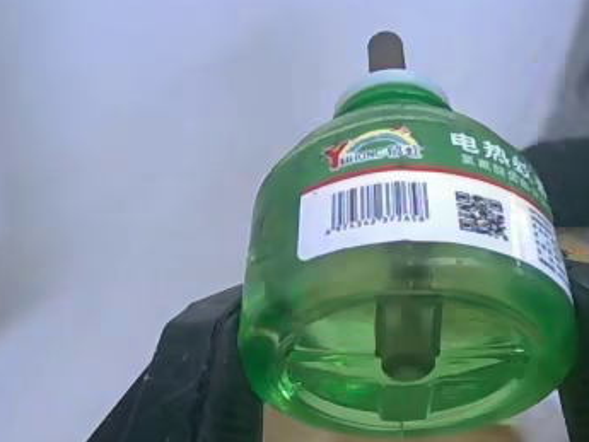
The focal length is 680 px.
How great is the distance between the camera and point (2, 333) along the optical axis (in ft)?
0.713

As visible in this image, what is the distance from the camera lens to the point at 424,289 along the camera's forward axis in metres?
0.074

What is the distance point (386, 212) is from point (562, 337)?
0.027 meters

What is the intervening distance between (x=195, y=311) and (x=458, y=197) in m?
0.039

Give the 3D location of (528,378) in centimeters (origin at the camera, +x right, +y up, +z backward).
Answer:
(3.0, -2.0, -8.5)

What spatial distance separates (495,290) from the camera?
7.4 centimetres

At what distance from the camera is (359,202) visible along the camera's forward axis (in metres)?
0.080

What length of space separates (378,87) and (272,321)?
49mm

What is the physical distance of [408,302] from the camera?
0.076 meters

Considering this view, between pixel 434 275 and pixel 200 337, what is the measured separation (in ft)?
0.102

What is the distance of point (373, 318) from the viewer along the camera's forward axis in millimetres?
80

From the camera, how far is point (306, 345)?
8.3cm

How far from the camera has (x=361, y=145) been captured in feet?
0.286

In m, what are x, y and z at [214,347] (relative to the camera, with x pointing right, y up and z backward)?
(-0.010, -0.016, -0.084)

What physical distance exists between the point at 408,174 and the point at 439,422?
3.8 centimetres

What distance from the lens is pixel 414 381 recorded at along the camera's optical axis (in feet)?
0.284

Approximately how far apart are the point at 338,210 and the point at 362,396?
1.08 inches

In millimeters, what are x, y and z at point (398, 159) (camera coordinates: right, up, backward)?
(13, 8, -83)
